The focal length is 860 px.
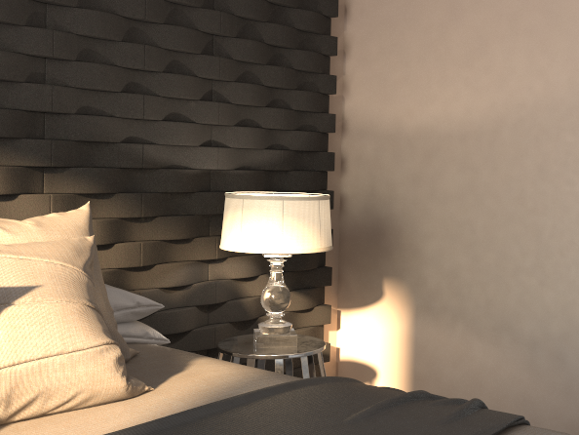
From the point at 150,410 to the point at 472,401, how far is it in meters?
0.82

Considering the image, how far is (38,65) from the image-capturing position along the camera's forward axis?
330 centimetres

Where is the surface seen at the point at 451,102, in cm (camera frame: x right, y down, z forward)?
(80, -57, 416)

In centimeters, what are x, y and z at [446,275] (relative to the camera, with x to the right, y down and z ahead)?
(78, 29, 421)

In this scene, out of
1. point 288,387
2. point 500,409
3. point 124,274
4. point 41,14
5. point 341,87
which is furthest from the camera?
point 341,87

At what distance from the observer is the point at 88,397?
2.22 metres

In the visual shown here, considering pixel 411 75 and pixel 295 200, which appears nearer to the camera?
pixel 295 200

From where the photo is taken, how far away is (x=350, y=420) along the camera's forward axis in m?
2.04

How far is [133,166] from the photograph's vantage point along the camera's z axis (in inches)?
141

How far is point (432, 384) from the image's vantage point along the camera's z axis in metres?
4.29

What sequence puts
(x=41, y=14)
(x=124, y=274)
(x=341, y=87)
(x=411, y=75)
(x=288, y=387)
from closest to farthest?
1. (x=288, y=387)
2. (x=41, y=14)
3. (x=124, y=274)
4. (x=411, y=75)
5. (x=341, y=87)

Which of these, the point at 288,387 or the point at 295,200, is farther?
the point at 295,200

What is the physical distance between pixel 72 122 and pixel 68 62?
0.22 m

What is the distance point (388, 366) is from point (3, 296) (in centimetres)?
267

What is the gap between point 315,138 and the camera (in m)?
4.36

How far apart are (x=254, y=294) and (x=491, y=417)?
2.12 metres

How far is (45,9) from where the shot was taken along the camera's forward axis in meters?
3.31

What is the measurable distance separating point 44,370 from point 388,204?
2591 mm

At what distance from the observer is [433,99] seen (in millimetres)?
4232

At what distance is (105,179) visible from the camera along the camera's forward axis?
11.4 ft

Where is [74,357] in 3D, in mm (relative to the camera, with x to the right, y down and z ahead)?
(-501, 331, 2173)

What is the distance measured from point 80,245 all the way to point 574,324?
7.41ft

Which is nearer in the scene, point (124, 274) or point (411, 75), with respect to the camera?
point (124, 274)
